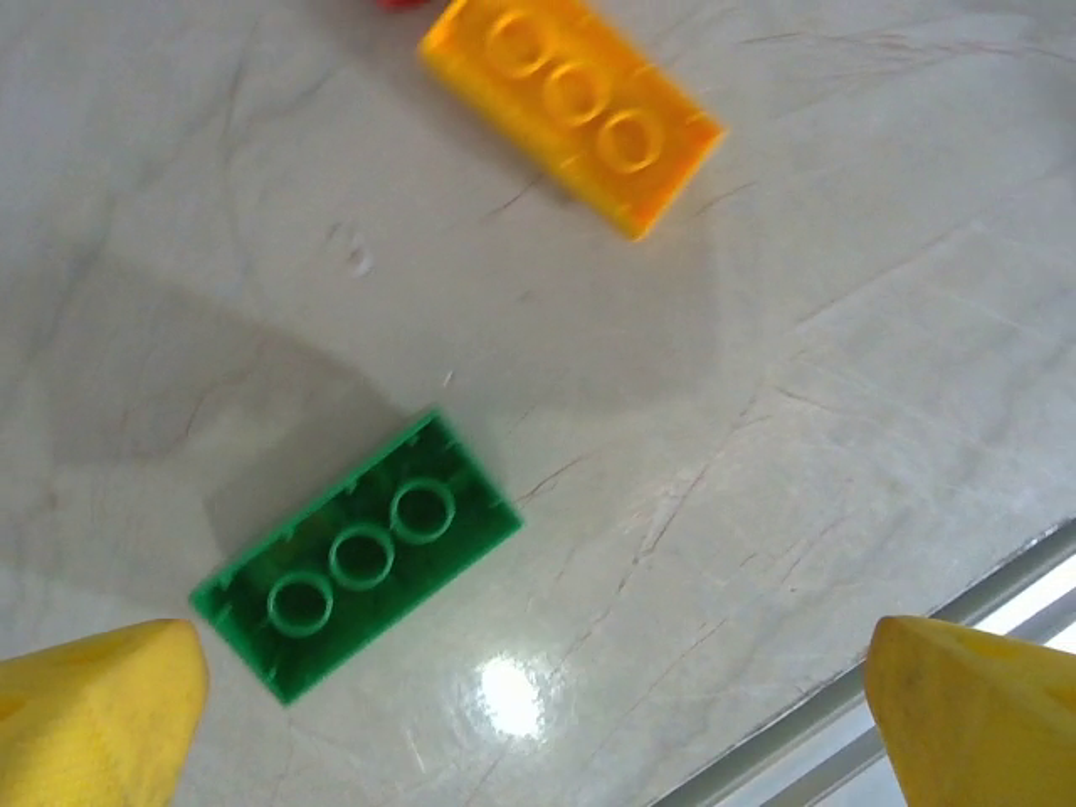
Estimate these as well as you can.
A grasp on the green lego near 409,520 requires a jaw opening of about 3.1cm.
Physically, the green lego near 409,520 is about 6.3cm in length.
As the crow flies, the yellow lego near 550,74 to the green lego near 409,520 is 10.2cm.
